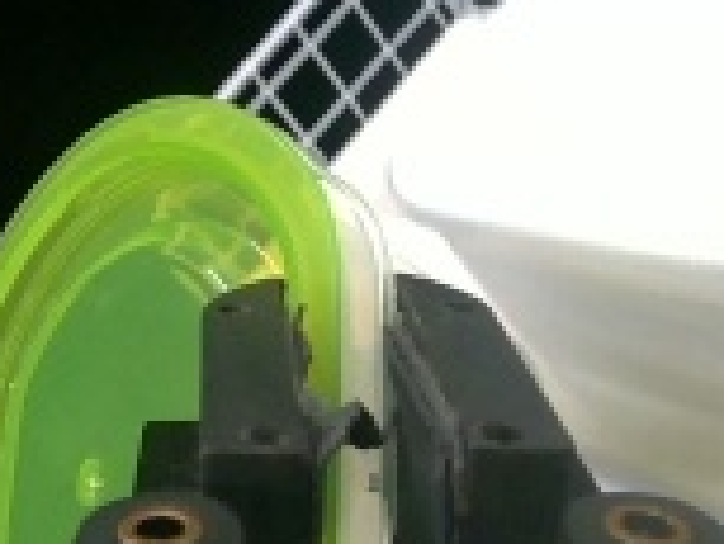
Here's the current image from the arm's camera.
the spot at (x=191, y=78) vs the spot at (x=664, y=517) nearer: the spot at (x=664, y=517)
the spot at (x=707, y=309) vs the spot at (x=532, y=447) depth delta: 10.2cm
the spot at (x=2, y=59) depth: 110.7cm
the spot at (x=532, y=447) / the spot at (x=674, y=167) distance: 11.4cm
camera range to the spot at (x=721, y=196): 16.9cm
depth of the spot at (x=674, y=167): 18.1cm
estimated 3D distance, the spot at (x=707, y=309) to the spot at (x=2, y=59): 106.1cm
